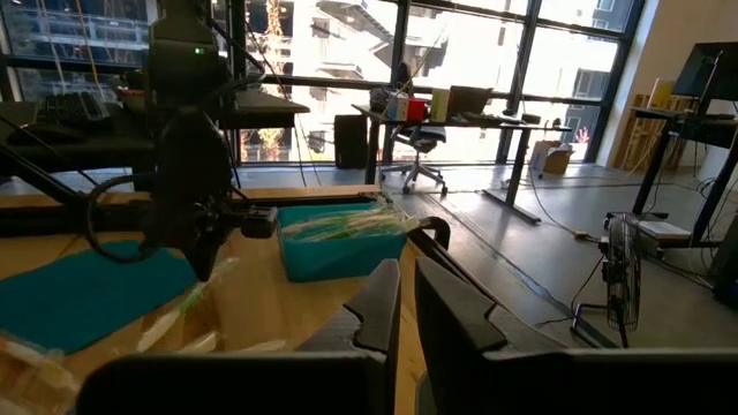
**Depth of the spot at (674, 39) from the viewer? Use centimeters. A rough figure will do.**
The distance between the lens and the spot at (674, 39) is 423 cm.

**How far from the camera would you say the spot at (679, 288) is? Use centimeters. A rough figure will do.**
The z-distance from the camera to the spot at (679, 288) is 230 cm.

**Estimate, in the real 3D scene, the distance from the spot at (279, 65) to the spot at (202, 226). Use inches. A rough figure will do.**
The 3D distance between the spot at (279, 65) and the spot at (202, 226) comes to 131 in.

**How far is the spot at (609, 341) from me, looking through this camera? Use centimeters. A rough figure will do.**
Along the camera's viewing axis, the spot at (609, 341) is 173 cm out.

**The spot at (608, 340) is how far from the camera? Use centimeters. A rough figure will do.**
Along the camera's viewing axis, the spot at (608, 340) is 173 cm out.

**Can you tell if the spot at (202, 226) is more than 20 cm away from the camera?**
yes

